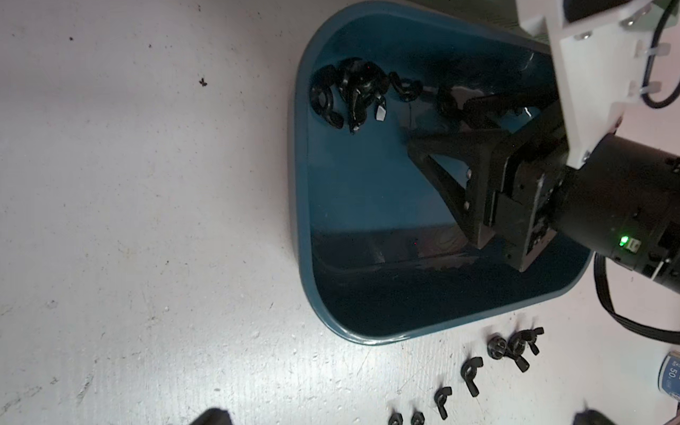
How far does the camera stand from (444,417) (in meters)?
0.29

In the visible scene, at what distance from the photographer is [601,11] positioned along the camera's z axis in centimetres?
12.8

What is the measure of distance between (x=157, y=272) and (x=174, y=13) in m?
0.12

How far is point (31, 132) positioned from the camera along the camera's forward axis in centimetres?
18.7

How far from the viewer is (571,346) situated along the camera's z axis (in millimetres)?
361

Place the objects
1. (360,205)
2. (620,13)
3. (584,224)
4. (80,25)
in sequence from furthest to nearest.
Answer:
(360,205), (80,25), (584,224), (620,13)

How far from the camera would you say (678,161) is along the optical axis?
14.8 cm

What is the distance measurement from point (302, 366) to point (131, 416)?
0.307 ft

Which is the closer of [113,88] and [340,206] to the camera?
[113,88]

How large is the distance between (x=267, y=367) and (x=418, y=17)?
21.3cm

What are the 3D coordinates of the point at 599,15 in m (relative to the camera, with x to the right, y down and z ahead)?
(0.103, -0.073, 0.129)

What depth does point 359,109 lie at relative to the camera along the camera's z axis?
22.9 centimetres

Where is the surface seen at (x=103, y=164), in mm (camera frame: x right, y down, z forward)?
(-112, -21, 197)

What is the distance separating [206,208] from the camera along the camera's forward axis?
8.45 inches

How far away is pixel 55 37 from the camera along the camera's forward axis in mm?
186

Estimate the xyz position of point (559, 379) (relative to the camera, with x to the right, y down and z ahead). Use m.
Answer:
(0.248, 0.177, 0.360)

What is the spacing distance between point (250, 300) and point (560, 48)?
0.20 meters

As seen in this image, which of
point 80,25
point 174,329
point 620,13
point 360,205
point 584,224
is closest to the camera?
point 620,13

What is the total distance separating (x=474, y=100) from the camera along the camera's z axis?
0.25m

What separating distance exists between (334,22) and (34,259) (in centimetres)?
17.3

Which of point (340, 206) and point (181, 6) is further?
point (340, 206)

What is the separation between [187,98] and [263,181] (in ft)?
0.18

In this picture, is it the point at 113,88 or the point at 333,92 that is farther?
the point at 333,92
